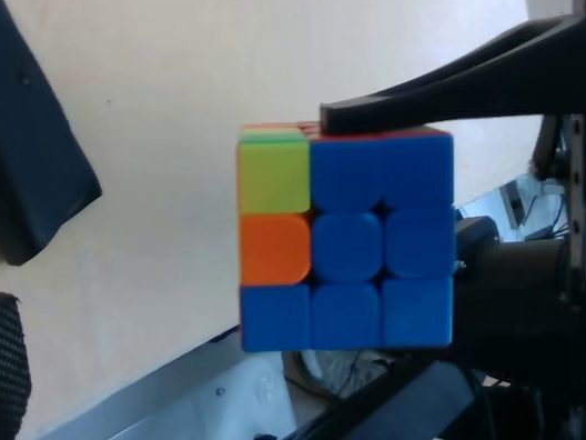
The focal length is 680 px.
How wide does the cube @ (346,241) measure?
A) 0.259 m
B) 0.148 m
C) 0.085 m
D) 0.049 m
D)
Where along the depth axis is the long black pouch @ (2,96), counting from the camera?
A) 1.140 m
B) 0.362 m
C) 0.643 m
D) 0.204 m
B)
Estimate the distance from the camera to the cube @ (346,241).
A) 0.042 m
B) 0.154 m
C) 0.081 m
B)
